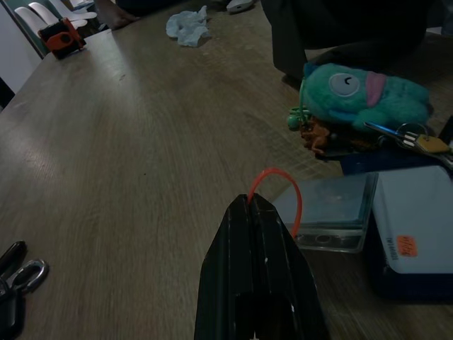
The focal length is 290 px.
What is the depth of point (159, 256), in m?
0.198
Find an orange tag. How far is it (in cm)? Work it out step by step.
Pixel: (406, 242)
Endpoints: (407, 236), (407, 256)
Size in pixels = 256 − 236 = 20 px
Real size ≈ 1.1 cm
Depth = focal length × real size ÷ size in pixels = 290 × 1.1 ÷ 20 = 15.9 cm
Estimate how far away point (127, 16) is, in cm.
84.1
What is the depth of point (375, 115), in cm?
20.3
